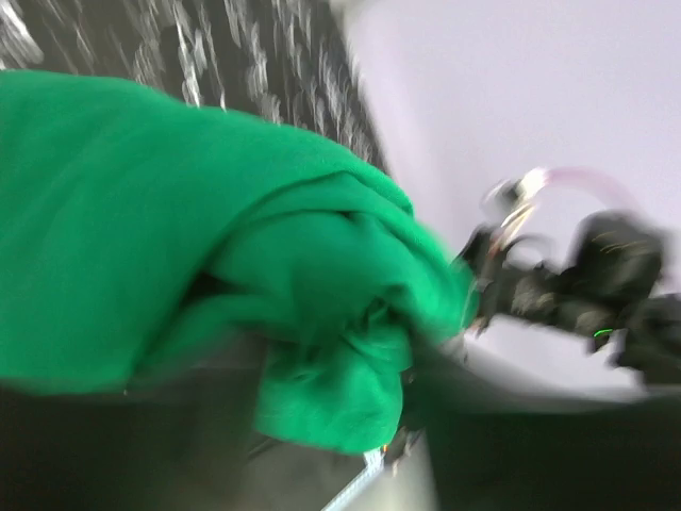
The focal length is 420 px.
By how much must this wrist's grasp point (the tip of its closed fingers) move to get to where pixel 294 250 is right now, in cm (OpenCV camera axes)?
(-1.1, -2.2, -4.0)

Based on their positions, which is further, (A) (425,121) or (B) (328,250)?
(A) (425,121)

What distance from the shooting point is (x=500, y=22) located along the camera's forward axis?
0.72 metres

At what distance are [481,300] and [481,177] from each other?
1.584 feet

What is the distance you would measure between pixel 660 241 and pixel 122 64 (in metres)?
0.61

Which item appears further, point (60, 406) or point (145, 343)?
point (145, 343)

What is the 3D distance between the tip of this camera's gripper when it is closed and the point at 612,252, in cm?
28.6

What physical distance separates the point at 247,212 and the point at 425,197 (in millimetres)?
818

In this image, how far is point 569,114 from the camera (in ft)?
2.25

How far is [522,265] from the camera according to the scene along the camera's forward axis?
0.40 meters

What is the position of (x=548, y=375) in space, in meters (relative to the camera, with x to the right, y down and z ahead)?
(0.402, 0.226, 0.803)

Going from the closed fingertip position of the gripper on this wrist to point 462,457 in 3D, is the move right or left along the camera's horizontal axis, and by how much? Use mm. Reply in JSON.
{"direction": "right", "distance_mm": 19}

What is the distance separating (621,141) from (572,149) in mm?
70

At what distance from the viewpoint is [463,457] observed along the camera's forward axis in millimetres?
57

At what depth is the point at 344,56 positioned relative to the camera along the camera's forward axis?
2.734 ft

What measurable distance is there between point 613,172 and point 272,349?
0.74 m

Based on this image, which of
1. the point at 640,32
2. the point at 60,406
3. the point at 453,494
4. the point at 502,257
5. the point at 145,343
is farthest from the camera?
the point at 640,32

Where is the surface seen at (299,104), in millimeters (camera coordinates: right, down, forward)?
(-74, -267, 715)

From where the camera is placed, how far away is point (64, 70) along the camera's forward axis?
0.47 metres

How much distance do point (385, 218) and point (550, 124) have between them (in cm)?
72.1

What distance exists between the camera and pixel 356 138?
80.5cm

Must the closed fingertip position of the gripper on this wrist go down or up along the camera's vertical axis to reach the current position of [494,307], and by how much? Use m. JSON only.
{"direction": "down", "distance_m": 0.025}

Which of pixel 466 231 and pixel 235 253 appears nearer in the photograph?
pixel 235 253

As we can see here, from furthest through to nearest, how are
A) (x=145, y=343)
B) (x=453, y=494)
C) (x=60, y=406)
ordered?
(x=145, y=343) → (x=453, y=494) → (x=60, y=406)

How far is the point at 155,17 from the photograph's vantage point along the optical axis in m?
0.56

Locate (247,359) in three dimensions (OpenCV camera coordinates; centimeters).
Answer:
(-2.1, 2.2, 9.3)

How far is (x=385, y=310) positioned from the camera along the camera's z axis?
0.368 ft
